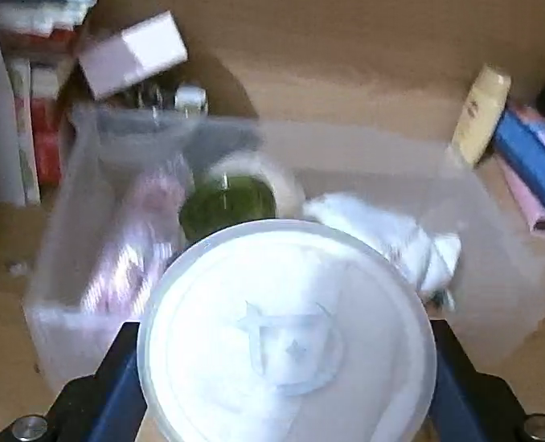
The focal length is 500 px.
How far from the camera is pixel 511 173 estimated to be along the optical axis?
0.448 metres

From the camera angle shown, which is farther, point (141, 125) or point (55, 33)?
point (141, 125)

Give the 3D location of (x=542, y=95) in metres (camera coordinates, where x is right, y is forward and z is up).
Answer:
(0.280, 0.446, 0.129)

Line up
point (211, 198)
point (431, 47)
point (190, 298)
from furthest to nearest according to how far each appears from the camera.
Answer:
1. point (431, 47)
2. point (211, 198)
3. point (190, 298)

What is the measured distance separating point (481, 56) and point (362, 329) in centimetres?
43.3

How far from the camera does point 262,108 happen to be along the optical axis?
44.5cm

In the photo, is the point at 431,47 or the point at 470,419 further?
the point at 431,47

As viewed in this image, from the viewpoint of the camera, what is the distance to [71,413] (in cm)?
8.1

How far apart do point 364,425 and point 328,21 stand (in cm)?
37.4

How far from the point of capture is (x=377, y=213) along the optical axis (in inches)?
10.84

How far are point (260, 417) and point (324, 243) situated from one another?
0.140 feet

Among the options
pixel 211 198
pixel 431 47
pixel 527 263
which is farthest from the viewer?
pixel 431 47

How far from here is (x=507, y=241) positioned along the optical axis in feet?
0.902

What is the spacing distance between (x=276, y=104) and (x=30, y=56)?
0.234m

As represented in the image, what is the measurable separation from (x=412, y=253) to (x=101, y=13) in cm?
29.8

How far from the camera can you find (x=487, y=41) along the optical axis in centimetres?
43.4

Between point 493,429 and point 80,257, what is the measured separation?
222 millimetres

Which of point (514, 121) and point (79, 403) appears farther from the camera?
point (514, 121)

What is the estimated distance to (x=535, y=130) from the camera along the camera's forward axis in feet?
1.364

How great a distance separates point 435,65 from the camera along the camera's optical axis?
44.5cm

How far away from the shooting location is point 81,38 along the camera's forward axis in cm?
31.7

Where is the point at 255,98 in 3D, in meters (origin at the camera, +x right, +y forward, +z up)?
(-0.016, 0.436, 0.110)

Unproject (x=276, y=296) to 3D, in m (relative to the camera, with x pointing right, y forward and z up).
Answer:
(0.001, 0.107, -0.016)
